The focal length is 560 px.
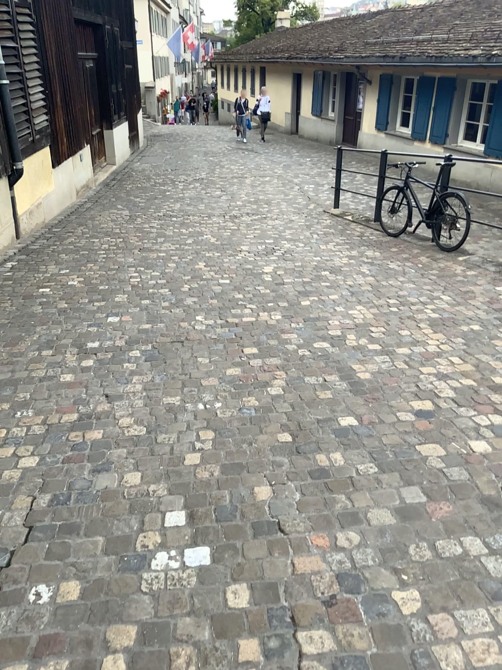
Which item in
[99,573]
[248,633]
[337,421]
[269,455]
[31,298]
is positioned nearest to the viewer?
[248,633]

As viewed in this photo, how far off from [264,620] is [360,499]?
680 mm

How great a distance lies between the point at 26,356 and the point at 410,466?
250 cm

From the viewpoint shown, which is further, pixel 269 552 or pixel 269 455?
pixel 269 455

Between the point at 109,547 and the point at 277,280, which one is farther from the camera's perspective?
the point at 277,280

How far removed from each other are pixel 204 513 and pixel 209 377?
124 centimetres

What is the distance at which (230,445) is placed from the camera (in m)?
2.60

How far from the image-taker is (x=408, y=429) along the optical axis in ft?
8.82

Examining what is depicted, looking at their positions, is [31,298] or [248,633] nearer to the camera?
[248,633]

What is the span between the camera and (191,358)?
355cm

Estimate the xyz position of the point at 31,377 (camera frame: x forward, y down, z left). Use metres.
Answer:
(3.33, 0.30, 1.31)

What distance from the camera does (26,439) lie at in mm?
2676

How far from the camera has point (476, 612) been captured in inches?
65.8

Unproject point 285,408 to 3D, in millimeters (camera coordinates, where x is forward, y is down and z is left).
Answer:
(2928, 425, -185)

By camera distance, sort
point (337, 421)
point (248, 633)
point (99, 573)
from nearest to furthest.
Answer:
1. point (248, 633)
2. point (99, 573)
3. point (337, 421)

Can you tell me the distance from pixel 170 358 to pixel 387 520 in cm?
188

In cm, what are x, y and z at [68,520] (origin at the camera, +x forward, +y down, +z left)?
(210, 73, 69)

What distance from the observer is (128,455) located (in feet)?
8.30

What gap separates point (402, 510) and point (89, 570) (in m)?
1.16

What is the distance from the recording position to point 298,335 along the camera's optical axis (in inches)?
152

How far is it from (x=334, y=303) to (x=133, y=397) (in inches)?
77.9

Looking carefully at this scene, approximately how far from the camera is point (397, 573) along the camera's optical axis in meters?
1.82

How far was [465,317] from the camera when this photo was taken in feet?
13.6
